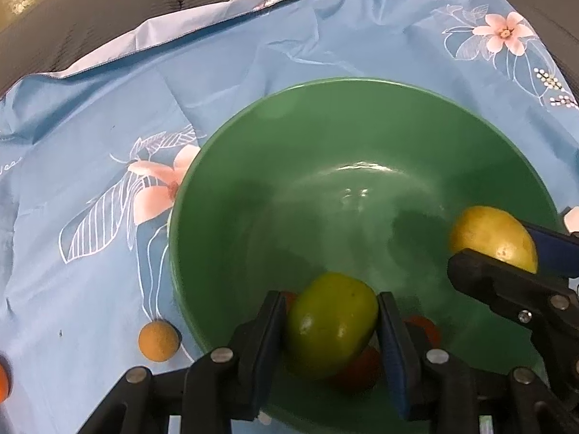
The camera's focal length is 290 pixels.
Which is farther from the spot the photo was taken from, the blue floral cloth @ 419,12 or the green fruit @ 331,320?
The blue floral cloth.
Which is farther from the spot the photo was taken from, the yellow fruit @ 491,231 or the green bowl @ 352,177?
The green bowl.
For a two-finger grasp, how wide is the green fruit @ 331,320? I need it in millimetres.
About 30 millimetres.
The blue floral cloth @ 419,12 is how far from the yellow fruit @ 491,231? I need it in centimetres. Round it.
About 51 centimetres.
